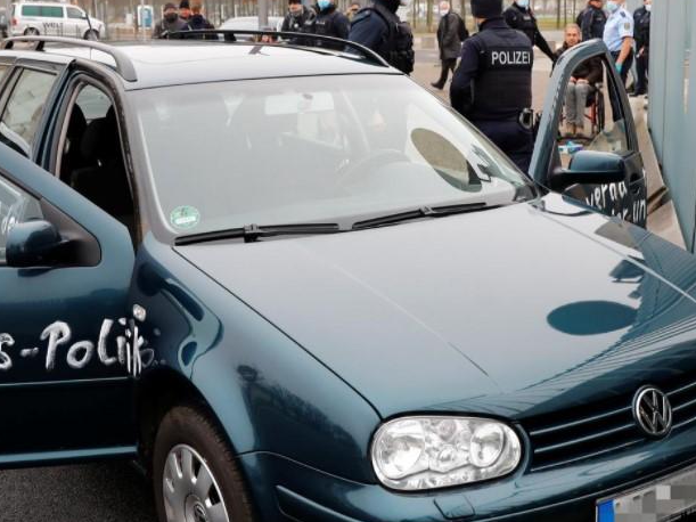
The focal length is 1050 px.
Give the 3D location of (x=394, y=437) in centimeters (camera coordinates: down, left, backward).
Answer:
(42, -11, -250)

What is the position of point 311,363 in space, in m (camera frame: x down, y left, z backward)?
(0.25, 0.09, -2.64)

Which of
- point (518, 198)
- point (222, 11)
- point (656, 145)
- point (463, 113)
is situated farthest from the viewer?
point (222, 11)

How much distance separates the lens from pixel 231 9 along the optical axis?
64314 millimetres

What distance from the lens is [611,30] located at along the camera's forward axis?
1437cm

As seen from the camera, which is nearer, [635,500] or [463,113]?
[635,500]

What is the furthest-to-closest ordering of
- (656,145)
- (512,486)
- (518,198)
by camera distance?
(656,145) → (518,198) → (512,486)

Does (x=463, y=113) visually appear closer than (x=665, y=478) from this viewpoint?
No

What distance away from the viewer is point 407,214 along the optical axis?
143 inches

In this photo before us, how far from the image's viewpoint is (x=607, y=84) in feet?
20.1

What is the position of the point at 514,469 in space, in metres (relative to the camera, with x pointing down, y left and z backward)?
(0.50, -0.40, -2.52)

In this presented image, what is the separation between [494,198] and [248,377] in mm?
1484

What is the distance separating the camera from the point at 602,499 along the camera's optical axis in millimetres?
2559

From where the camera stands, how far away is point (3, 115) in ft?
15.7

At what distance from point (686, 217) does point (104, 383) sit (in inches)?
179

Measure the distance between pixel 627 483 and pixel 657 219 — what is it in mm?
5232

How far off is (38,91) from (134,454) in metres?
1.84

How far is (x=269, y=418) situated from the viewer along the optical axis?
2.67 metres

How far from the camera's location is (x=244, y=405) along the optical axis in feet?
8.98

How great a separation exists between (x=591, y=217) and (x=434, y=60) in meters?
32.1

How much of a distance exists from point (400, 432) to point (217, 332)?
65cm

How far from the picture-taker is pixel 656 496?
8.74 feet

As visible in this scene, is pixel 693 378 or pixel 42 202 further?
pixel 42 202
